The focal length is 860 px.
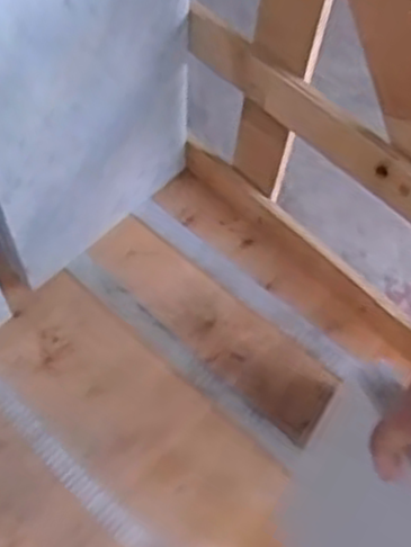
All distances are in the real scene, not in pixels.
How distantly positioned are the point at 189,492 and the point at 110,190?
0.44 m

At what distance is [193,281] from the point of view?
4.167 feet

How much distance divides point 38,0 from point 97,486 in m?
0.63

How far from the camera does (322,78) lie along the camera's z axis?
5.185ft

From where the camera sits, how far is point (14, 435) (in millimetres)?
1164

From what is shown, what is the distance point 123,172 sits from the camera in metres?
1.26

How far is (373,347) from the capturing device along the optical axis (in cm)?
122.1

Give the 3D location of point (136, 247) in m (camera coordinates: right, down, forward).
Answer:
(-0.104, -0.040, 1.293)

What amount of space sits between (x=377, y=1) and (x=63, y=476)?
2.331 feet

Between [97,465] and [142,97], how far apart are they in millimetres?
490

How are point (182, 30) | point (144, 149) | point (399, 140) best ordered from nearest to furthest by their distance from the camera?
1. point (399, 140)
2. point (182, 30)
3. point (144, 149)

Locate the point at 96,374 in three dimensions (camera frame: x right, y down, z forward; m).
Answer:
(-0.152, 0.139, 1.192)

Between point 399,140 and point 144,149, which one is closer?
point 399,140

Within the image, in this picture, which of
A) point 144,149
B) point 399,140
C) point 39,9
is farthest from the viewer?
point 144,149

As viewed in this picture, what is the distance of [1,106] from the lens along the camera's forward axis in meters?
0.88

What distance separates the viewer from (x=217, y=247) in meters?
1.30

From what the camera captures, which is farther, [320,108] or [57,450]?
[57,450]

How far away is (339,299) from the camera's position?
1245mm

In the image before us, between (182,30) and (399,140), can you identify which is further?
(182,30)

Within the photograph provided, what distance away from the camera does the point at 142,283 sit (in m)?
1.27

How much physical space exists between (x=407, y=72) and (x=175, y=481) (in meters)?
0.60

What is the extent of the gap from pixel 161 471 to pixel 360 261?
50.6cm

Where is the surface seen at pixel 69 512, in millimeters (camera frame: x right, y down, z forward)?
(-178, 310, 1126)
